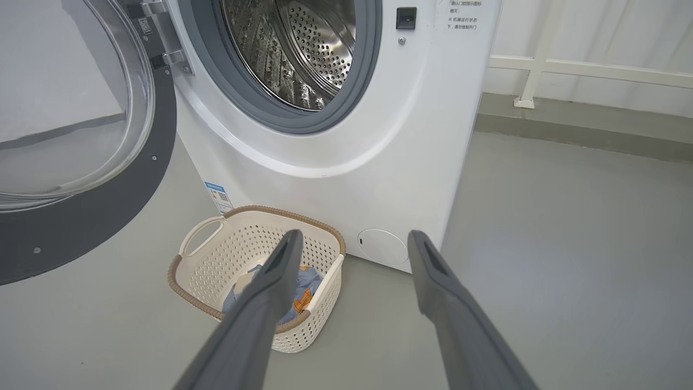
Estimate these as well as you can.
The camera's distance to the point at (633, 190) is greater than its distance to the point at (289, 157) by 20.3 cm.
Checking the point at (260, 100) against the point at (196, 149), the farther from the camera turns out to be the point at (196, 149).
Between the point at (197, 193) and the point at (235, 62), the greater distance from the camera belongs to the point at (197, 193).
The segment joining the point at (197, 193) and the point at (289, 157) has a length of 49.3 cm.
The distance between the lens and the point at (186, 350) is 45.3 cm.
